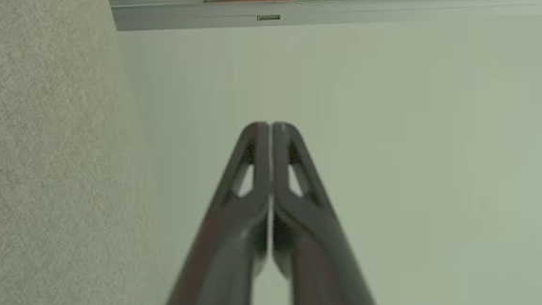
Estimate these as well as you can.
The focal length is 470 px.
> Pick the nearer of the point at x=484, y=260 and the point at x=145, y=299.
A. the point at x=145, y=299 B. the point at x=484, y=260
A
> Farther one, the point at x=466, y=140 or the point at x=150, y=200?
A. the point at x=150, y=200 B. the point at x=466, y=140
B
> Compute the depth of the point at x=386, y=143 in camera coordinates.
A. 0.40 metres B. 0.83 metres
B
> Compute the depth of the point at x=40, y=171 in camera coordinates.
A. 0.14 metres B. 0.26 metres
B
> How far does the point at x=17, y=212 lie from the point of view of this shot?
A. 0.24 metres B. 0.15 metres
A
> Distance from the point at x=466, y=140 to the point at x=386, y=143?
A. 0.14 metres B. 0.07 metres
A
